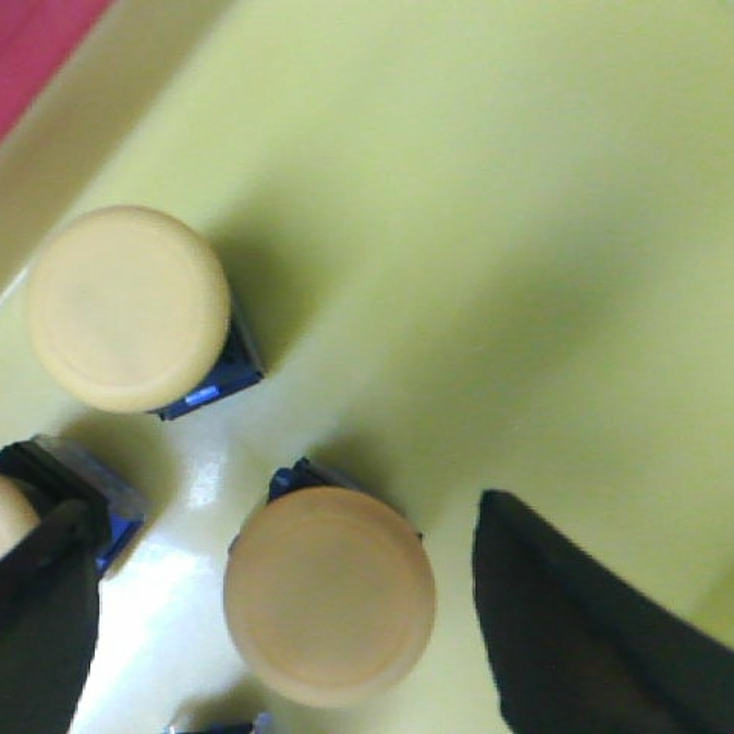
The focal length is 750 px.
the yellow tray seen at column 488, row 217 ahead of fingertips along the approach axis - 0.11 m
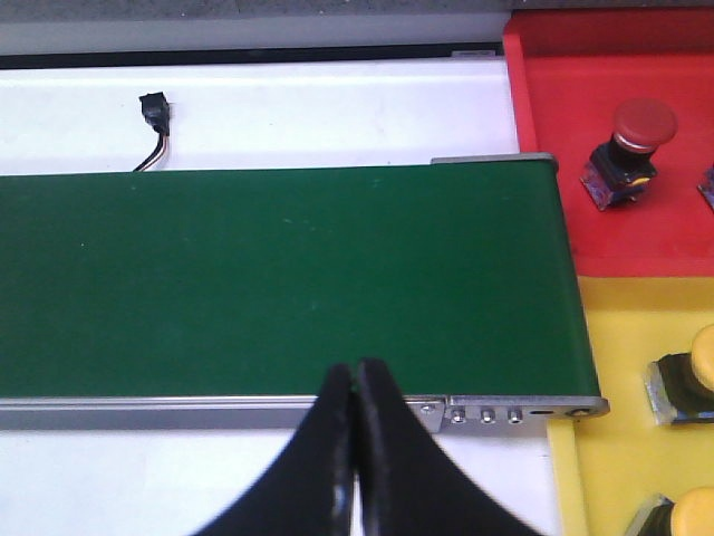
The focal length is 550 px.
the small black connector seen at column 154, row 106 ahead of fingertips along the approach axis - 0.38 m
